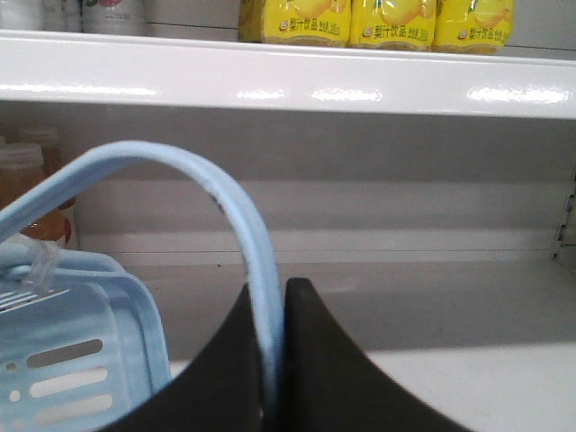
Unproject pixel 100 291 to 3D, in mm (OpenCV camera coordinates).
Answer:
(-93, 51, 236)

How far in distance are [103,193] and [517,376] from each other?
1.756ft

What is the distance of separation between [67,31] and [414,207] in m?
0.51

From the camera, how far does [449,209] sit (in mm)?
677

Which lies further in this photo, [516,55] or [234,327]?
[516,55]

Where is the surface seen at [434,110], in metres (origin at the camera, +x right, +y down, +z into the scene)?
(0.086, -0.046, 0.242)

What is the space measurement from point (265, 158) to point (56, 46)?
404 millimetres

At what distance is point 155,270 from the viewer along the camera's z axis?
579mm

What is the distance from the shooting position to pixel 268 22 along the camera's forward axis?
31.7 cm

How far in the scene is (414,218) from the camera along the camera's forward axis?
2.214ft

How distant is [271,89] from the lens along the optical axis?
23.4 cm

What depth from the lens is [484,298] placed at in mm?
598

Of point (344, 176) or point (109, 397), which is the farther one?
point (344, 176)

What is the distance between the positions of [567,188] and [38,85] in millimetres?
738

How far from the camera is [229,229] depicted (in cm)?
64.2

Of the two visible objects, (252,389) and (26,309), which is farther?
(26,309)

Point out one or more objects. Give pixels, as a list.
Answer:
- basket (76, 361)

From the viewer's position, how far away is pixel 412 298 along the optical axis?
582 millimetres
